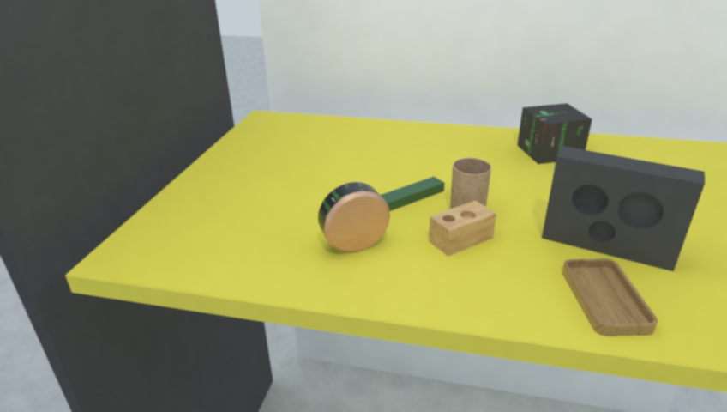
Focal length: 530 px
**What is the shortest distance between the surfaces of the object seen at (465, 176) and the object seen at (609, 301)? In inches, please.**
About 5 inches.

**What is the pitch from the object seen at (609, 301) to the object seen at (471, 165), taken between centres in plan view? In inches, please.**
About 9 inches.

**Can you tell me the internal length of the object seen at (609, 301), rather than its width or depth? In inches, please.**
About 4 inches.

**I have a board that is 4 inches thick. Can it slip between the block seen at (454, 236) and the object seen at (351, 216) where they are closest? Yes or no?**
No.

